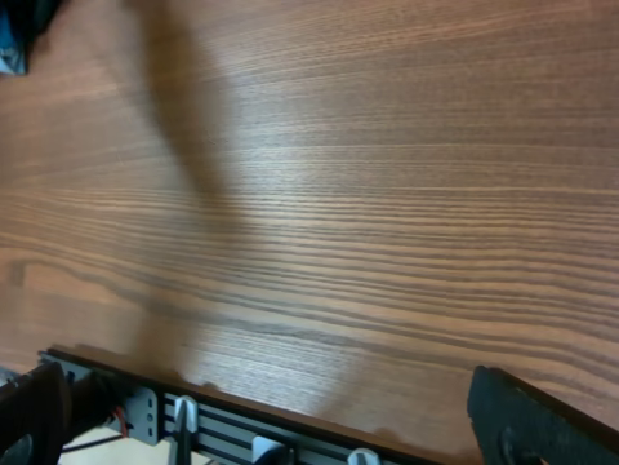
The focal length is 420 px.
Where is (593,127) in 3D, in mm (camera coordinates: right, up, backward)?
(199, 74, -307)

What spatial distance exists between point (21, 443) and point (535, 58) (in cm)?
37.0

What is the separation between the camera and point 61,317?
57.1 centimetres

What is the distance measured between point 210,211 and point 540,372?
0.333m

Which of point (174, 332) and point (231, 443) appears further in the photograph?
point (174, 332)

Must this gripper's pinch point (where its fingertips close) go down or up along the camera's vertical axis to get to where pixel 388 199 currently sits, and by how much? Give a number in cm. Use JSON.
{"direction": "up", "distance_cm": 6.3}

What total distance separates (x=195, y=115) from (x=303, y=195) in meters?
0.160

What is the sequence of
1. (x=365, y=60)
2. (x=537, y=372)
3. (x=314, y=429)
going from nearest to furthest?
(x=537, y=372)
(x=365, y=60)
(x=314, y=429)

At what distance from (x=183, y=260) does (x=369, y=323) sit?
0.728 feet

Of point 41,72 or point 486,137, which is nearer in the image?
point 486,137

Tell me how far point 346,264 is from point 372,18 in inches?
8.55

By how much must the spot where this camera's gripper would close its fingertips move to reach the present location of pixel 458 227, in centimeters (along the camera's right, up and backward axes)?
(12.7, 3.8, -25.2)

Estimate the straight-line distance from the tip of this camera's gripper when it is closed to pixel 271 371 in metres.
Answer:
0.352

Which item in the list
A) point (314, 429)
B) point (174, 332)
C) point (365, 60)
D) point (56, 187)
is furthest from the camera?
point (56, 187)

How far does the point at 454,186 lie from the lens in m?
0.347

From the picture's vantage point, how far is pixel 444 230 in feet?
1.154

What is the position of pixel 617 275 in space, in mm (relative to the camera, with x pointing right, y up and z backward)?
(213, -30, -306)

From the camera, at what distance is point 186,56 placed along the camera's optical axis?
45.3 centimetres

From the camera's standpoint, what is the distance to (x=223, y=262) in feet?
1.464

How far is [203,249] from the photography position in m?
0.457

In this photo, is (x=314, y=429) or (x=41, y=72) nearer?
(x=314, y=429)

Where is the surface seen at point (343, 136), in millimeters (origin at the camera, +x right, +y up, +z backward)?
(30, 87, -383)

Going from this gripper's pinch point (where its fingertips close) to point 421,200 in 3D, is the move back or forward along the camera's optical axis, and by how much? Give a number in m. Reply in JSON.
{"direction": "forward", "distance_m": 0.263}

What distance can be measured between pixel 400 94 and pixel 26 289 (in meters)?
0.601

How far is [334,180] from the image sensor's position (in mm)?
389

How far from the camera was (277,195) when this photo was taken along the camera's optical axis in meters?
0.414

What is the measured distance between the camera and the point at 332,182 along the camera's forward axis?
1.280 ft
